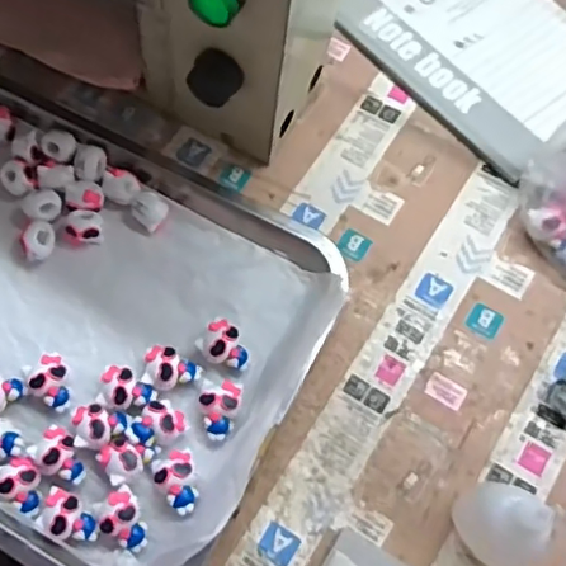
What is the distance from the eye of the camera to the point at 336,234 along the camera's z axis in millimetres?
495

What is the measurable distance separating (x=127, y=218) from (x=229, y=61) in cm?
12.4

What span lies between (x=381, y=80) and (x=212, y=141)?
0.137 meters

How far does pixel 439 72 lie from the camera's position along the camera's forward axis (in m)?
0.543

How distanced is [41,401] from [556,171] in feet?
1.194

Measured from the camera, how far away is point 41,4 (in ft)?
1.747

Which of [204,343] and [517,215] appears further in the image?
[517,215]

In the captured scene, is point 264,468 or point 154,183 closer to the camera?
point 264,468

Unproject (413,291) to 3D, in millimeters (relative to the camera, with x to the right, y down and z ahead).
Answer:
(82, 5, 483)

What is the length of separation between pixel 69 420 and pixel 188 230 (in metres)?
0.148

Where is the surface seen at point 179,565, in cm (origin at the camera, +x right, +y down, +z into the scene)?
(-5.6, 15.1, 37.8)

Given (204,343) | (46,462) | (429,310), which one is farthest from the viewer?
(429,310)

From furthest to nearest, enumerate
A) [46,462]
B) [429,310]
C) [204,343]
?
[429,310] → [204,343] → [46,462]

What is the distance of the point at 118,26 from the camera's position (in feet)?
1.687

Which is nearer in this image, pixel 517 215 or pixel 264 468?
pixel 264 468

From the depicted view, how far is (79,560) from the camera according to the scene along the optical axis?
0.385 metres

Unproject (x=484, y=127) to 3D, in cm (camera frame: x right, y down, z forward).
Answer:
(13.9, -10.9, 53.2)

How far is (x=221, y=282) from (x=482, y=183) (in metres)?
0.195

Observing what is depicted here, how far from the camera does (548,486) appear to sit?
444 millimetres

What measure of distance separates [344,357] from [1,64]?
336 millimetres

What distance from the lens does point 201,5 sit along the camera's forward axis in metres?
0.376

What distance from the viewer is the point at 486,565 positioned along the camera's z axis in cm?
42.2

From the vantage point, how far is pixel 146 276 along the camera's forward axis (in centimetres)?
46.4
